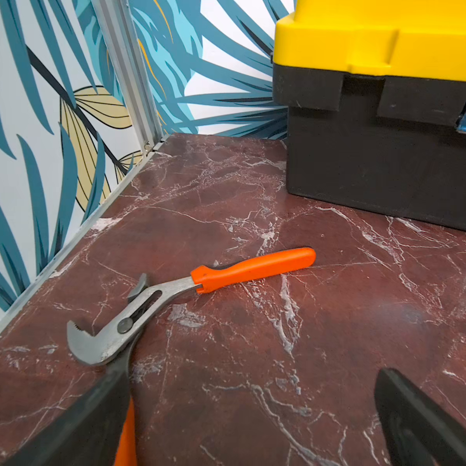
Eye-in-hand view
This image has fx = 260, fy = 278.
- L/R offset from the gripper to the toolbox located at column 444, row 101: right 5.4 in
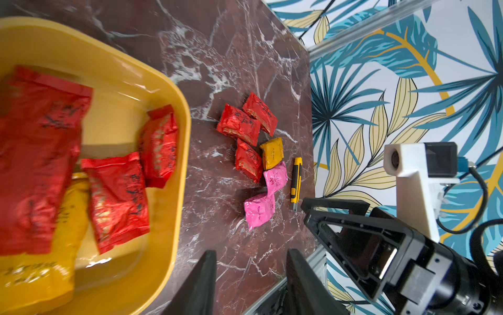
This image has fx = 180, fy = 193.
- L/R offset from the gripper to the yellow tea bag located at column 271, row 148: right 1.9 in
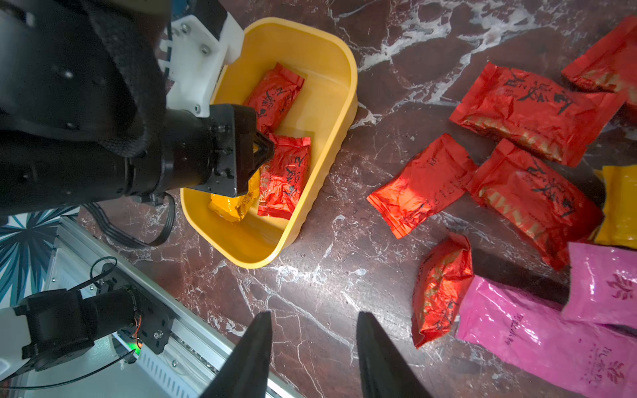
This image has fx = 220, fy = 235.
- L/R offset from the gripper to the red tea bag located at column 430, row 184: right 4.4 in
